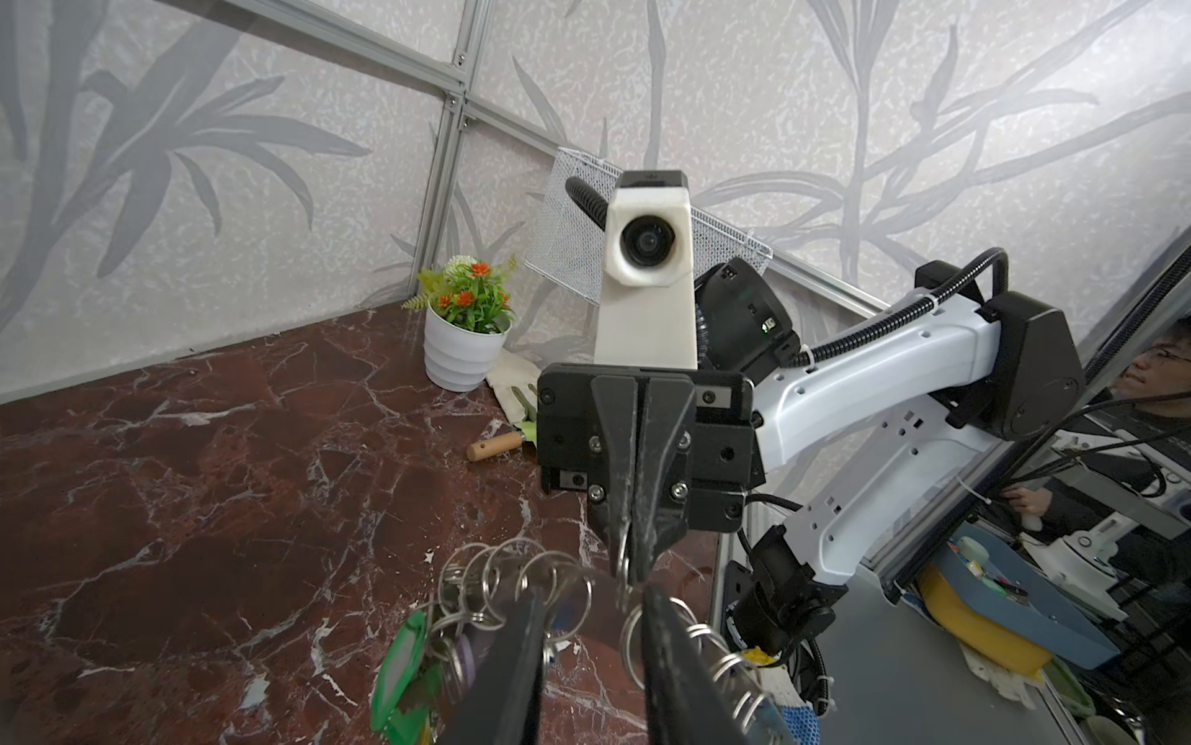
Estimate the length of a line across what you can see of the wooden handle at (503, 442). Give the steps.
Actual size ≈ 8.6 cm
Edges: (466, 455), (524, 436)
Size in pixels = sqrt((524 - 466)^2 + (455 - 436)^2) = 61 px
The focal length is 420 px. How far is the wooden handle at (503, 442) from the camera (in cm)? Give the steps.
Depth = focal length * actual size / size in pixels = 420 * 8.6 / 61 = 59.2 cm
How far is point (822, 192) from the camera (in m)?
0.622
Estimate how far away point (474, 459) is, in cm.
56.2
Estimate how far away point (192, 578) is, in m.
0.344
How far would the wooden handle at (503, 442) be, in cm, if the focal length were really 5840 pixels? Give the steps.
Depth = focal length * actual size / size in pixels = 5840 * 8.6 / 61 = 823.3 cm
